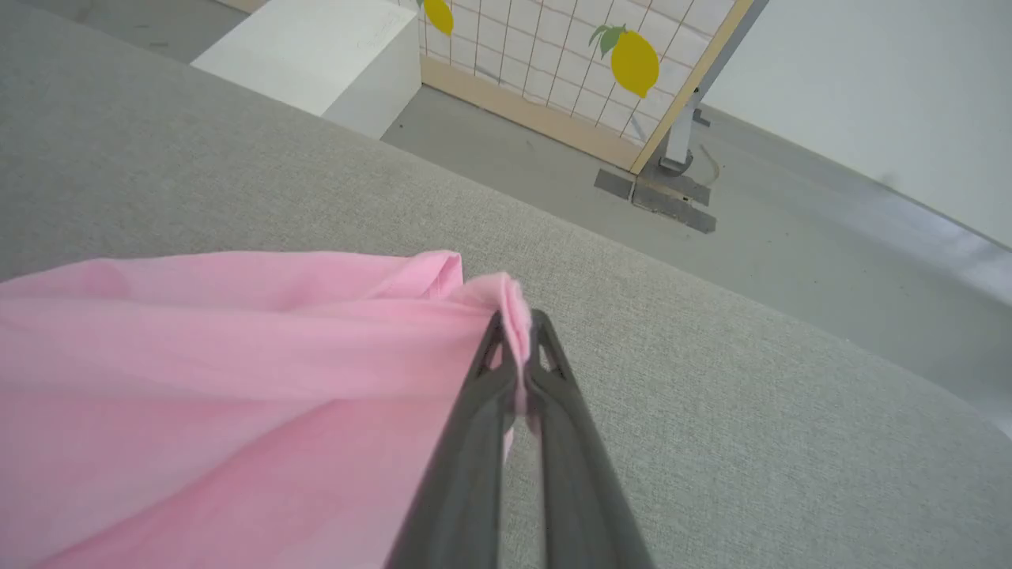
Of the pink shorts at (238, 379) and the wood-framed gridded screen at (554, 48), which has the smaller depth? -> The pink shorts
The white box at (316, 48) to the pink shorts at (238, 379), how far? -> 629 mm
Compute the norm of the vector from the wood-framed gridded screen at (554, 48) to the yellow lemon at (636, 60). -> 132 mm
Compute the real length of the yellow lemon at (636, 60). -> 123 mm
